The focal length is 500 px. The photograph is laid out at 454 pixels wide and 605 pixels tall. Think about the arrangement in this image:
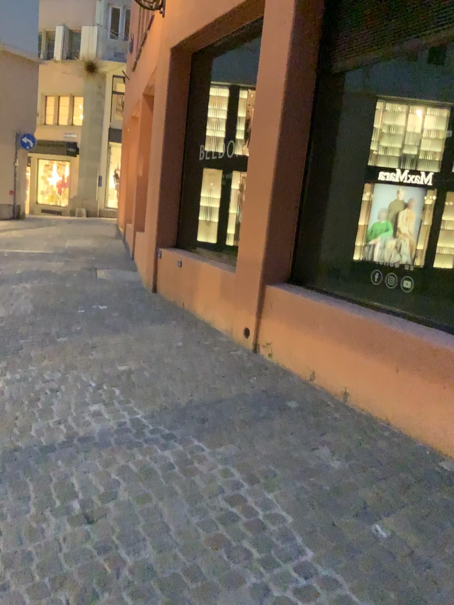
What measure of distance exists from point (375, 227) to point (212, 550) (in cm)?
262

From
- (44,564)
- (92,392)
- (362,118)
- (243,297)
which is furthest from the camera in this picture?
(243,297)

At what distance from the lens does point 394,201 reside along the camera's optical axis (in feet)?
11.8

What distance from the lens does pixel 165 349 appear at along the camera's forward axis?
4551 millimetres

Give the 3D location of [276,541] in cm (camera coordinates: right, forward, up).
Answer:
(20, 204, -99)

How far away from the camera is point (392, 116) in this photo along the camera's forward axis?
3.60 meters

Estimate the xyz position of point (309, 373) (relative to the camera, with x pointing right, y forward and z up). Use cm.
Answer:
(66, 396, -61)

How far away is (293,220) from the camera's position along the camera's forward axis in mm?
4590

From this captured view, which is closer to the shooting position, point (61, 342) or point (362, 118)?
point (362, 118)

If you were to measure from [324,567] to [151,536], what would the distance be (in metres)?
0.68

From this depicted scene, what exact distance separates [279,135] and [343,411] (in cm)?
244

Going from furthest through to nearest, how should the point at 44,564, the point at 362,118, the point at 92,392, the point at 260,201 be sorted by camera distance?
the point at 260,201 > the point at 362,118 > the point at 92,392 > the point at 44,564

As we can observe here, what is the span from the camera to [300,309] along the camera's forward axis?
4094mm

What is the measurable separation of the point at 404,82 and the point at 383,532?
2886 mm

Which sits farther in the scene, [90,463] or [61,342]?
[61,342]

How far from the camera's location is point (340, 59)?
160 inches

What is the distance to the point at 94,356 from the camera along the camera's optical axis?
14.0 ft

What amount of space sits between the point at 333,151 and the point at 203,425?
2508 millimetres

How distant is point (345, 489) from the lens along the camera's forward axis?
244cm

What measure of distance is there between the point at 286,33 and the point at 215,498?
12.5 feet

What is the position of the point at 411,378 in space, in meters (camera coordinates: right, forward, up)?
(1.12, 3.06, -0.50)

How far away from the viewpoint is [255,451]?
9.10 feet

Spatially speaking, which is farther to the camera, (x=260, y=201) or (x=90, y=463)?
(x=260, y=201)
